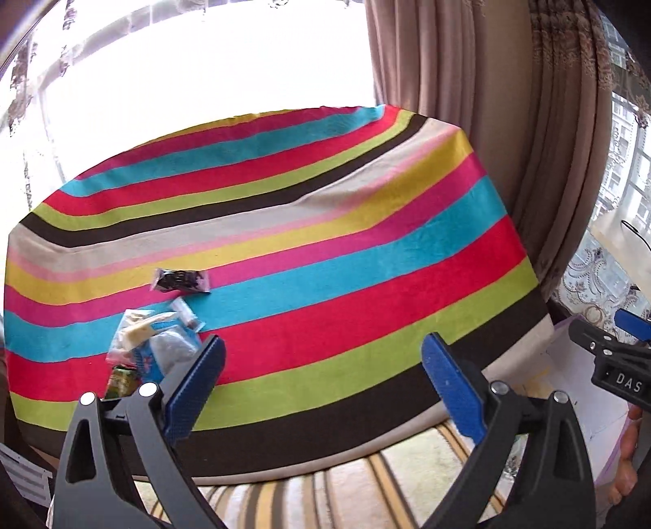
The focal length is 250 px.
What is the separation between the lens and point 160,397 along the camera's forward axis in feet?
0.199

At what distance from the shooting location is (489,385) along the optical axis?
65 millimetres

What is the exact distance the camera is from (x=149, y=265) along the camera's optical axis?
33.3cm

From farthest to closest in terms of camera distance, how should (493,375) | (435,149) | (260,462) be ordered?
(435,149)
(493,375)
(260,462)

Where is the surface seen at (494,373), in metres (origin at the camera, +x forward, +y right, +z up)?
(0.198, 0.175, -0.109)

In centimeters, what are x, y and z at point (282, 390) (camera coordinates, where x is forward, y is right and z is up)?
(20.7, -3.8, -11.2)

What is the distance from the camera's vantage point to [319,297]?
0.950 ft

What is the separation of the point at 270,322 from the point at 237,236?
184 millimetres

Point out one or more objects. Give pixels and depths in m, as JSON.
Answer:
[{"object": "striped cloth", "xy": [325, 252], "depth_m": 0.349}]

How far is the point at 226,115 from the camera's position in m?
0.510

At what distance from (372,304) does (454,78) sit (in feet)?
1.494

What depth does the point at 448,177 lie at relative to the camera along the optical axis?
0.344 metres

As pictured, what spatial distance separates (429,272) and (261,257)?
231 mm

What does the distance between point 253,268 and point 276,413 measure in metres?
0.197

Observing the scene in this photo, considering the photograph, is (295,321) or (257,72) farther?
(257,72)

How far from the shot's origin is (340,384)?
0.691 feet

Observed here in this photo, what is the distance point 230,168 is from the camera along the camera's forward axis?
49.3cm

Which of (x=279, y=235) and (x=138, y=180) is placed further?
(x=138, y=180)
